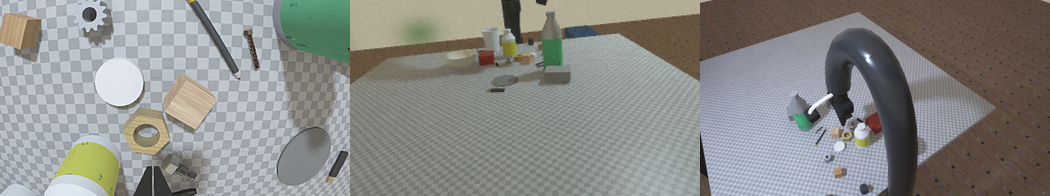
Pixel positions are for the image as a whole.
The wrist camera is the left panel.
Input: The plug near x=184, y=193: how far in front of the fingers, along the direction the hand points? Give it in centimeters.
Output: approx. 6.8 cm
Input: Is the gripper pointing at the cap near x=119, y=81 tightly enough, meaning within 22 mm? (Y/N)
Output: N
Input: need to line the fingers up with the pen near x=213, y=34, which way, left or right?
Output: right
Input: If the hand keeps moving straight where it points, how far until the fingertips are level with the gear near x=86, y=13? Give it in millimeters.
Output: approx. 75 mm
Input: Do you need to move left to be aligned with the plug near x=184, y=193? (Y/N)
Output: N
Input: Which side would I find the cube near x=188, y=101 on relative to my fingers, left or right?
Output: right
